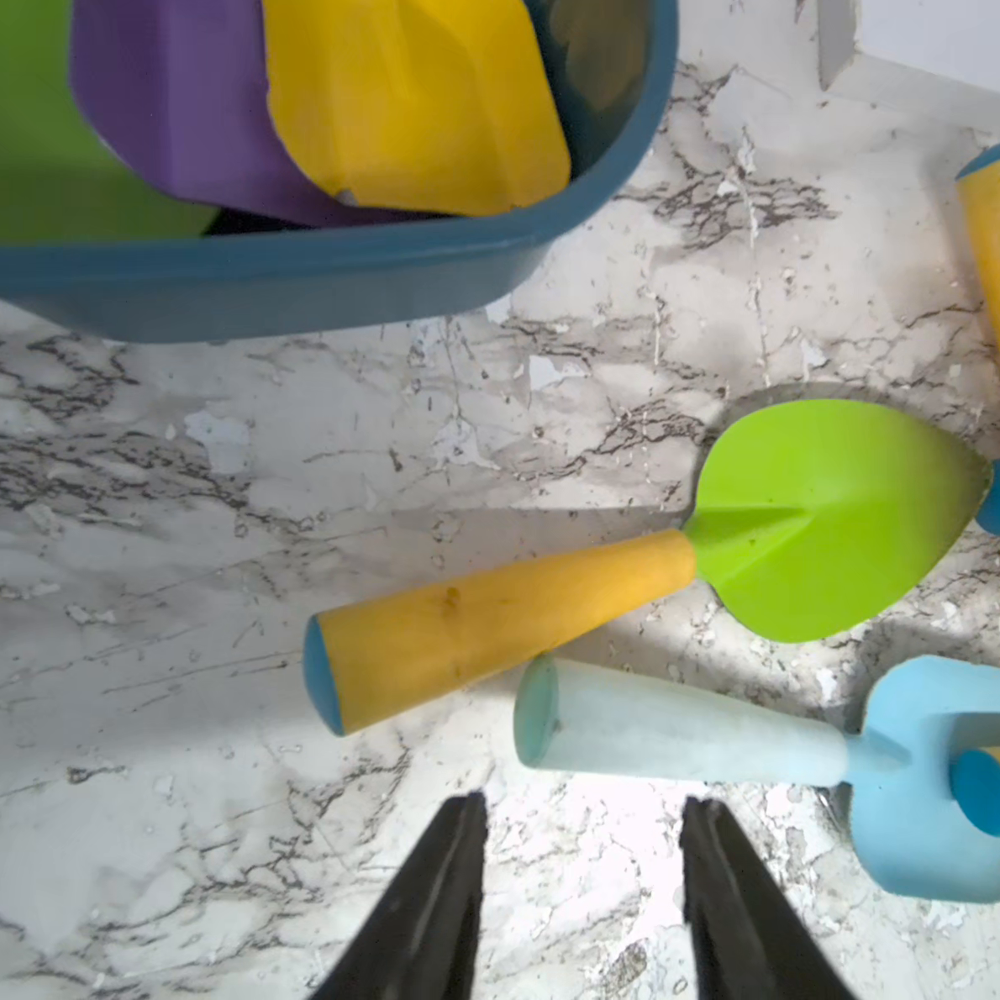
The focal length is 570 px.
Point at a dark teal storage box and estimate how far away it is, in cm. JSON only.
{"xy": [89, 280], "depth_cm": 8.5}
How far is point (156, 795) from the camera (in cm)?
13.9
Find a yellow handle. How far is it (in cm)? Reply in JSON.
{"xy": [392, 651], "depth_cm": 12.1}
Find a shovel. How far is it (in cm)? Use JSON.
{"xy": [593, 718], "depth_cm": 13.5}
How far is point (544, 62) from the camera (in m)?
0.16
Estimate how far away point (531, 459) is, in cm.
16.9
